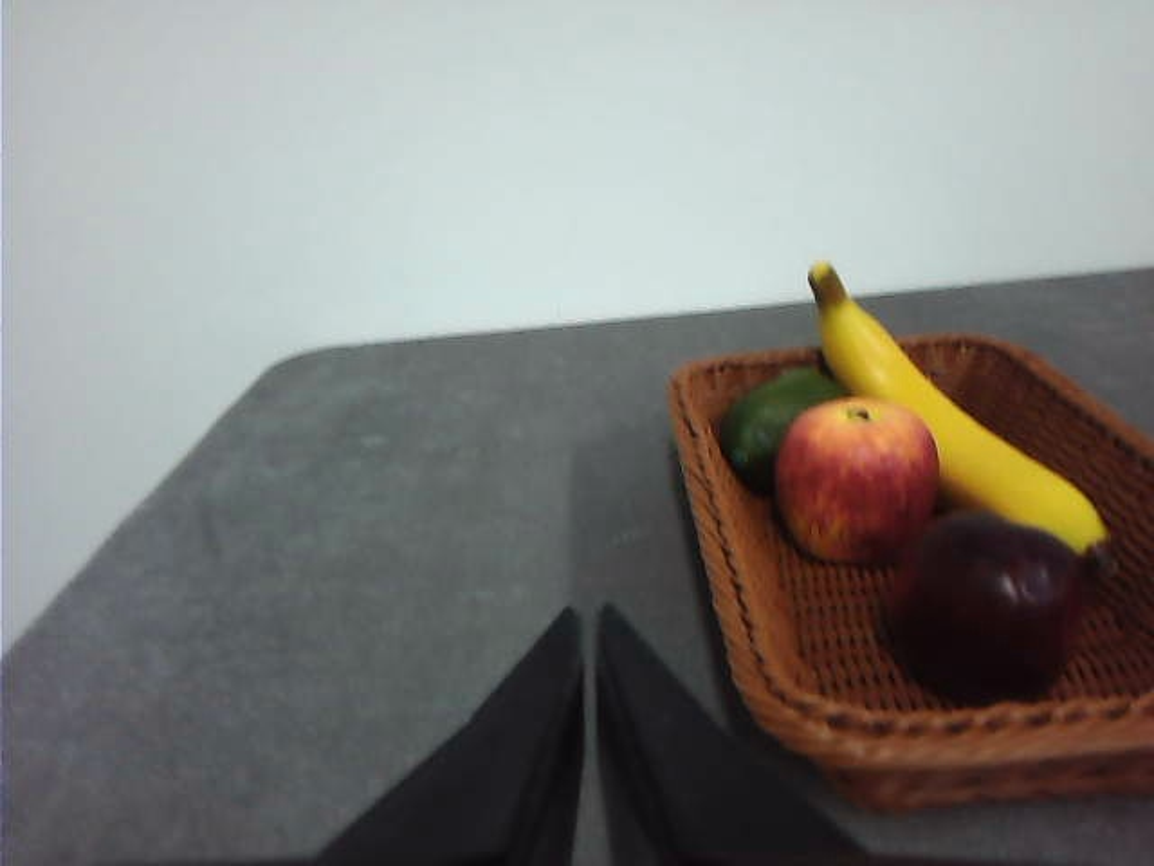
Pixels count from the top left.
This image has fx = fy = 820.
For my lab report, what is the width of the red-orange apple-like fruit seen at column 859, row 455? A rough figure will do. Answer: 67 mm.
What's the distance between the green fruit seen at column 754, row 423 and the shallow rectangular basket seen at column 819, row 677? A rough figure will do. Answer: 140 mm.
